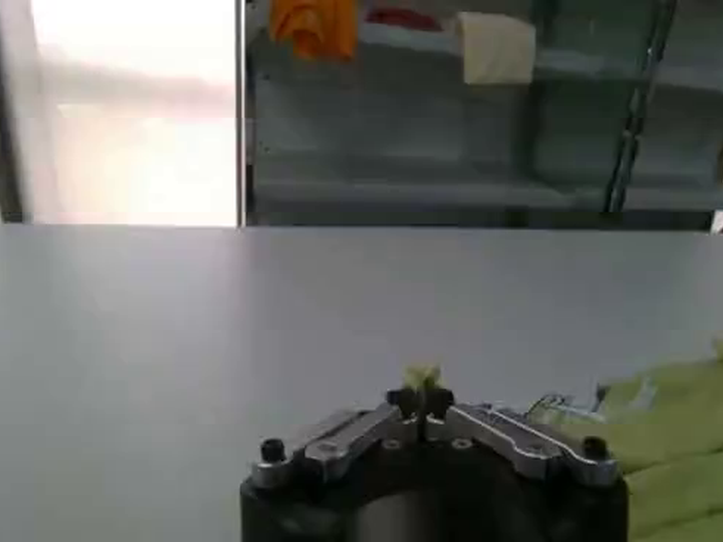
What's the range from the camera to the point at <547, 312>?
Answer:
~453 mm
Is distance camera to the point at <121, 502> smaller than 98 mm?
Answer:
No
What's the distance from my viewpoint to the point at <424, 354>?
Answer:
~367 mm
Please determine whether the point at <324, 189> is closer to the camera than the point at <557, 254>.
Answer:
No
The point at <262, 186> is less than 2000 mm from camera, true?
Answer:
Yes
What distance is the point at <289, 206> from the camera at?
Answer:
~1519 mm
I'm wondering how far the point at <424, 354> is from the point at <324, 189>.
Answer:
~856 mm
